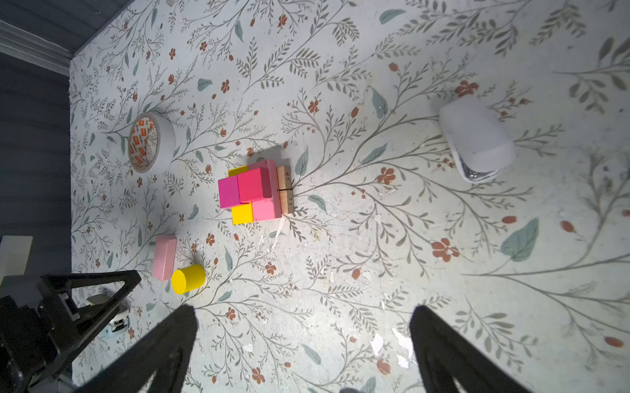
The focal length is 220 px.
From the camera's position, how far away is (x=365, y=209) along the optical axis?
216 mm

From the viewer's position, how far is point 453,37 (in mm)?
188

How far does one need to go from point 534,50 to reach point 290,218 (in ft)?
0.801

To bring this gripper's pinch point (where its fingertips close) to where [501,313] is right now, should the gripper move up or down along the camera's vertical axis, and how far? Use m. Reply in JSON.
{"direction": "down", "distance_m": 0.037}

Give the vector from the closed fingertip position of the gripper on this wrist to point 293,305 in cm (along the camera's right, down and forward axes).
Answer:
(-1.1, 7.0, 15.3)

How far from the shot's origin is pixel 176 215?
0.346 m

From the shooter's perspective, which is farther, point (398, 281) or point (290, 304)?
point (290, 304)

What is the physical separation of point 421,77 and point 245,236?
0.250m

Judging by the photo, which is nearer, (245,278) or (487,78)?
(487,78)

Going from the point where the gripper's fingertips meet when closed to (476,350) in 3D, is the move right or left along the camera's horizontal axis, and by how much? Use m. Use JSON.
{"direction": "right", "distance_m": 0.053}

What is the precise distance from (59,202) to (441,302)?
824mm

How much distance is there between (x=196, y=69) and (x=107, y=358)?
20.78 inches

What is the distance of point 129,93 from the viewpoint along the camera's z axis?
418 mm

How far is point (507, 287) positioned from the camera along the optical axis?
16.7 cm

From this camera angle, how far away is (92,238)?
46.5 cm

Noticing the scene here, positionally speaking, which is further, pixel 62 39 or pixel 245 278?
pixel 62 39

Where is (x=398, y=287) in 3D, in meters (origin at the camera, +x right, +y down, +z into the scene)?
(0.086, 0.082, 0.201)

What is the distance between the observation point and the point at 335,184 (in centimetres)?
23.1

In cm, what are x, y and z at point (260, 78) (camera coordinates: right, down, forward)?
(-5.5, -13.5, 28.0)

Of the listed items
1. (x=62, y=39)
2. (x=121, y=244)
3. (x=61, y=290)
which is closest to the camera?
(x=61, y=290)

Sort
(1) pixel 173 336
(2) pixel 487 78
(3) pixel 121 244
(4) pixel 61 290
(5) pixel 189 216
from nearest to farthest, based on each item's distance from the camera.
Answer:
(1) pixel 173 336 → (2) pixel 487 78 → (4) pixel 61 290 → (5) pixel 189 216 → (3) pixel 121 244

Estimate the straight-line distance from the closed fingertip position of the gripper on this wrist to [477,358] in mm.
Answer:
60

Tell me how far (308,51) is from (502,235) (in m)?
0.247

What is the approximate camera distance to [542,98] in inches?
6.36

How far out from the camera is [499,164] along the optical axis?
14.0 centimetres

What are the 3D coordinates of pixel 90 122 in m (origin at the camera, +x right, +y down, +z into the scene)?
(-0.472, -0.142, 0.487)

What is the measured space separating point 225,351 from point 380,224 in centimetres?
25.6
